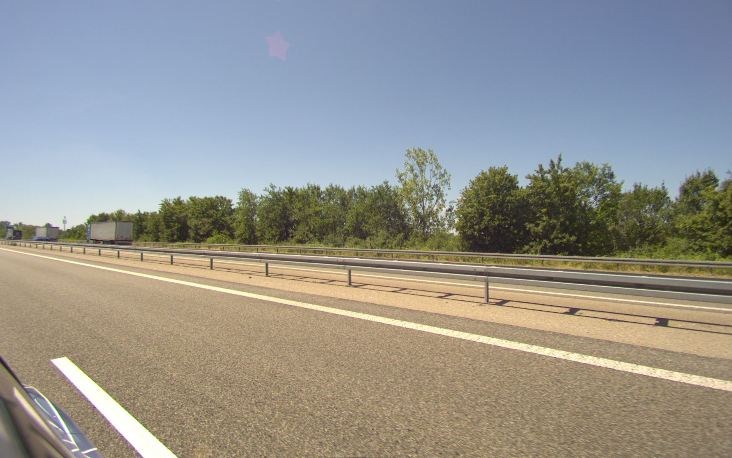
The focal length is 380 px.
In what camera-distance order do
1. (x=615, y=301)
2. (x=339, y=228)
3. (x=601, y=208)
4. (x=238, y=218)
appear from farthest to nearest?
(x=238, y=218) > (x=339, y=228) > (x=601, y=208) > (x=615, y=301)

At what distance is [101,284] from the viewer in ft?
37.1

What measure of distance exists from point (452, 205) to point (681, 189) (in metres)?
17.2

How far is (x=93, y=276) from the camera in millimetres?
13559

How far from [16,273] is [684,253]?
3333cm

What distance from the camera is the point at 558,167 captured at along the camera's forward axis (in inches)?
1089

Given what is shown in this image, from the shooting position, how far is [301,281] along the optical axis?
12.1 metres

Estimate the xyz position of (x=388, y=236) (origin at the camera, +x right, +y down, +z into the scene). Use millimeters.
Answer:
(2684, 821, 36752)

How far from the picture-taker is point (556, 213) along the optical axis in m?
28.1

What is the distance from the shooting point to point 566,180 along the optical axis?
28.3 meters

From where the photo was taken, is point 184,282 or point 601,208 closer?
point 184,282

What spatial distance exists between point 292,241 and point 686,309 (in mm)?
46015

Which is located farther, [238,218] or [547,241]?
[238,218]

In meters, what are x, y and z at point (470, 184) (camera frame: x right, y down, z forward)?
(8.84, -3.37, 30.63)

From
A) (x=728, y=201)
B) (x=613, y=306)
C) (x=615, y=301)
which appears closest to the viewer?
(x=613, y=306)

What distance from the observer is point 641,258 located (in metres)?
22.1

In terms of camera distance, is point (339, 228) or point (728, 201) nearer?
point (728, 201)

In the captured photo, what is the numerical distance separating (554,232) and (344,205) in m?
24.4

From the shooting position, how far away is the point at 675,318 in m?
6.48

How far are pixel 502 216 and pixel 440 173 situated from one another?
32.6ft

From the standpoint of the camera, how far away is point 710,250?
73.9ft

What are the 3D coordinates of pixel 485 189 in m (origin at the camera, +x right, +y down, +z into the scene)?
(10.02, -2.93, 30.39)

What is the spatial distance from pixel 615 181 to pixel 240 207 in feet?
155
